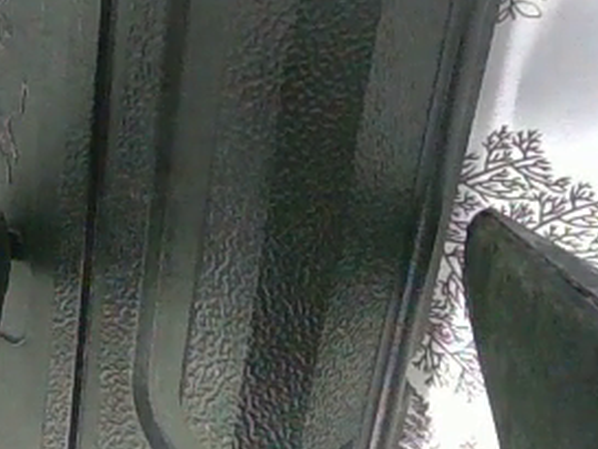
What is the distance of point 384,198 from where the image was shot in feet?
0.381

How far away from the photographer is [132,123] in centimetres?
12.3

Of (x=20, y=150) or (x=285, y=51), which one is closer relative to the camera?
(x=285, y=51)

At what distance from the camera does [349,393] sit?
128mm

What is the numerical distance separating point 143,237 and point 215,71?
0.097 feet

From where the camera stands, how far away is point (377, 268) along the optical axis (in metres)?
0.120

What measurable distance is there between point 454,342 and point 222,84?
9.4 centimetres

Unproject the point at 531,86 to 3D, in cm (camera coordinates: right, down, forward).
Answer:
(4.3, -2.6, 16.0)

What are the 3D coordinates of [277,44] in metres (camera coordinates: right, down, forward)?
(-0.003, -0.023, 0.108)

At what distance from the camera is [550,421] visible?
0.379ft

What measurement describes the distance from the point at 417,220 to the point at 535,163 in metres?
0.053

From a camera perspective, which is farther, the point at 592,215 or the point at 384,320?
the point at 592,215

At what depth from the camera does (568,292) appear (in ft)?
0.356

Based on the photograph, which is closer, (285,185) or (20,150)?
(285,185)

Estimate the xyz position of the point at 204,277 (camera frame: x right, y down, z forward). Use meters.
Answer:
(-0.014, 0.007, 0.123)

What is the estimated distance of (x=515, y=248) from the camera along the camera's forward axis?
12.9 cm

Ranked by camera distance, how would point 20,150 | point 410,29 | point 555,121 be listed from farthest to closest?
point 555,121, point 20,150, point 410,29

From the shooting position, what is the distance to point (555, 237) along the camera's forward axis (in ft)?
0.548

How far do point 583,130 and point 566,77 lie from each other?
0.033 feet

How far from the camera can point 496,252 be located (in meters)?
0.137

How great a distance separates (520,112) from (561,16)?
0.77 inches

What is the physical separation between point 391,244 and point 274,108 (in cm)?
2.5

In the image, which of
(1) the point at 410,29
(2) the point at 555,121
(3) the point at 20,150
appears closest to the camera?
(1) the point at 410,29
